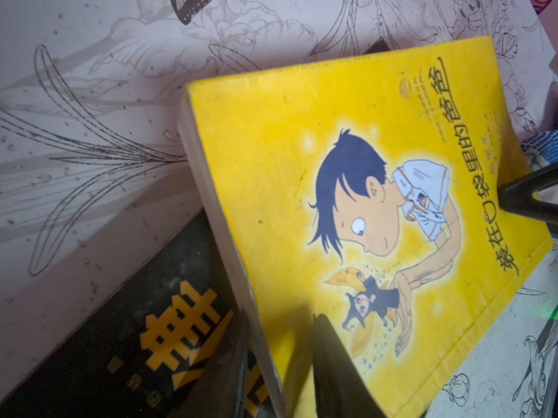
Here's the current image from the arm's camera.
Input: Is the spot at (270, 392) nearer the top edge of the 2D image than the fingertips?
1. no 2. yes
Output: 1.
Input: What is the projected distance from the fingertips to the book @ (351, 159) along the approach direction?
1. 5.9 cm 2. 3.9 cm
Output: 2.
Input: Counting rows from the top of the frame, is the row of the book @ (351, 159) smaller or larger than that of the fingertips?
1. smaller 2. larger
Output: 1.
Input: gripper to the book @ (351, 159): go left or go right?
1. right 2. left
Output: 1.
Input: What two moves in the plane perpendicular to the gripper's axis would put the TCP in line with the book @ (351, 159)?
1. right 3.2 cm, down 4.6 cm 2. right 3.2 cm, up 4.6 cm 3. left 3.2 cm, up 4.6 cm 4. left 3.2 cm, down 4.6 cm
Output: 2.
